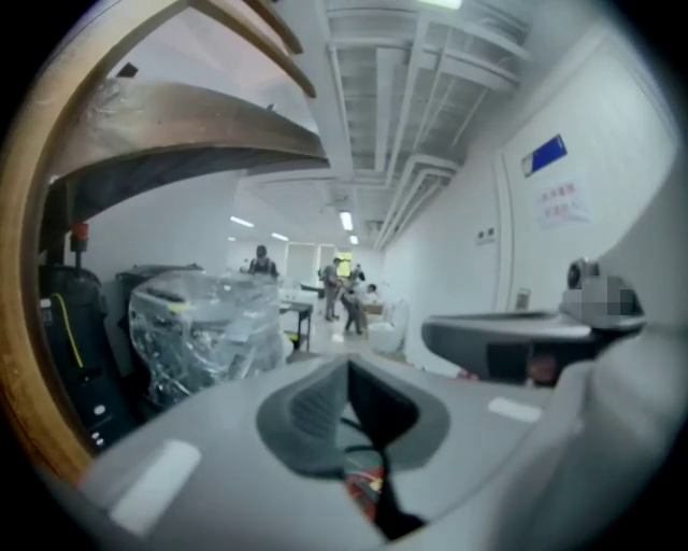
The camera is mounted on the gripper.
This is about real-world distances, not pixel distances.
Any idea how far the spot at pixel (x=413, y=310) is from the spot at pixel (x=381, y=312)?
Approx. 1.44 metres.
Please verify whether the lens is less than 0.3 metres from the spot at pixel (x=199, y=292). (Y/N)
N.
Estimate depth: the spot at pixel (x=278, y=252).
Approx. 4.30 metres.
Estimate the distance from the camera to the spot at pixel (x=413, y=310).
Approx. 2.44 metres.
